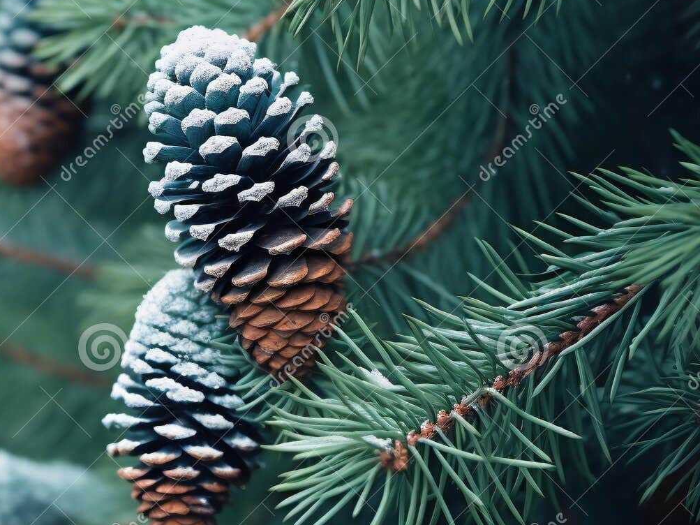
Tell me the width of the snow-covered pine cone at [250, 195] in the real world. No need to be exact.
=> approx. 2 in
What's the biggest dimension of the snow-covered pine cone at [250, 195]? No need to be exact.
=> approx. 4 in
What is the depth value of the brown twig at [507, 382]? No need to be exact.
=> approx. 10 in
